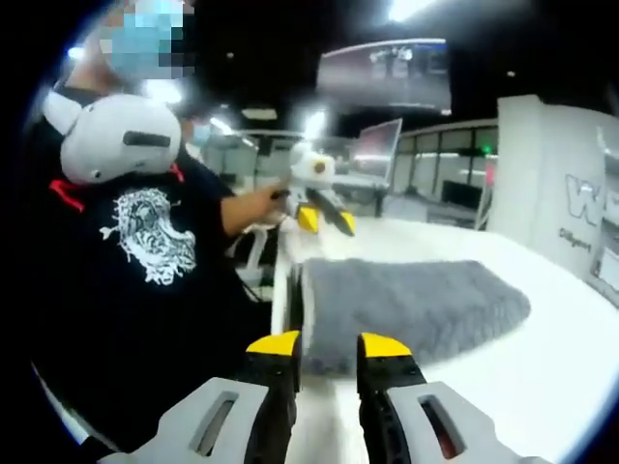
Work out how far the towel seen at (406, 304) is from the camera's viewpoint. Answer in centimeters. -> about 21.2 cm
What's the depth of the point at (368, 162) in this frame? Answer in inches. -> about 31.0 in
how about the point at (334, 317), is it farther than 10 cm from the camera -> yes
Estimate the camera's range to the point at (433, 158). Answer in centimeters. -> about 404.3 cm
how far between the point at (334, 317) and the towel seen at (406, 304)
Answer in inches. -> about 3.5 in
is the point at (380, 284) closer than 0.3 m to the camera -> yes
